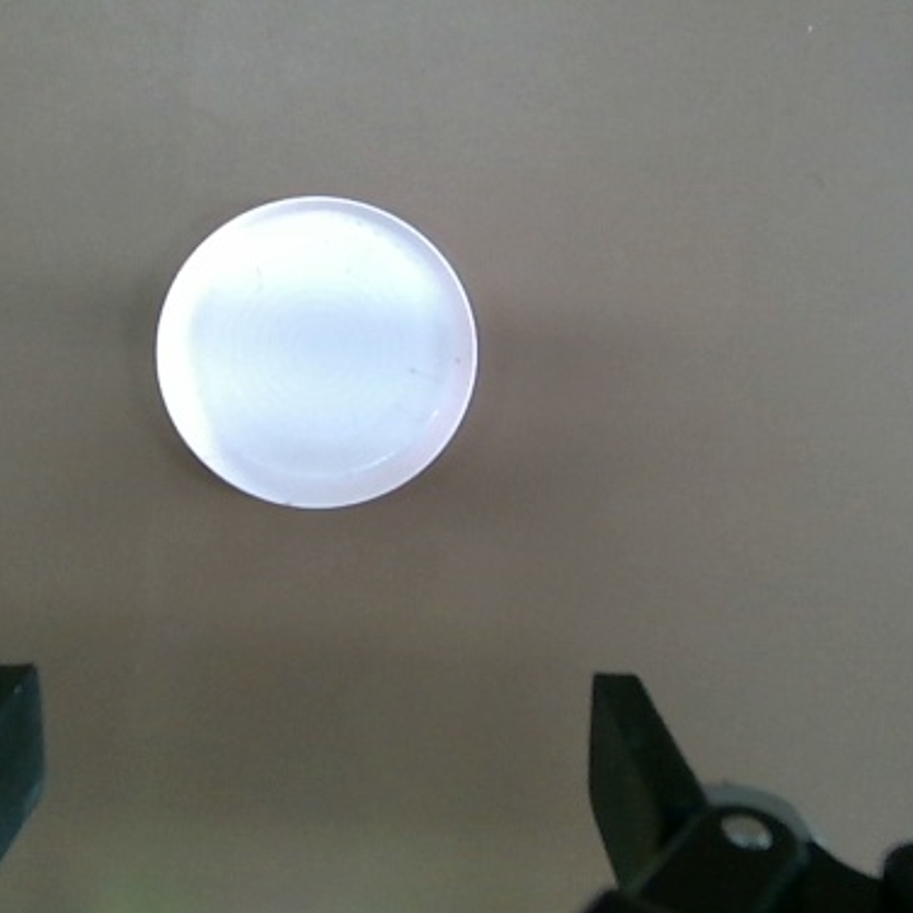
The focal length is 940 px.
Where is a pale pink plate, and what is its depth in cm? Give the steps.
Pixel: (316, 352)
Endpoints: (156, 352), (478, 352)
Apparent size = 478 - 156 = 322 px
Physical size ≈ 18.7 cm
Distance = focal length × physical size / apparent size = 940 × 18.7 / 322 = 54.6 cm
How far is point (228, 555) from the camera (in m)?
0.586
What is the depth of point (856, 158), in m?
0.559
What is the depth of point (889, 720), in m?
0.643
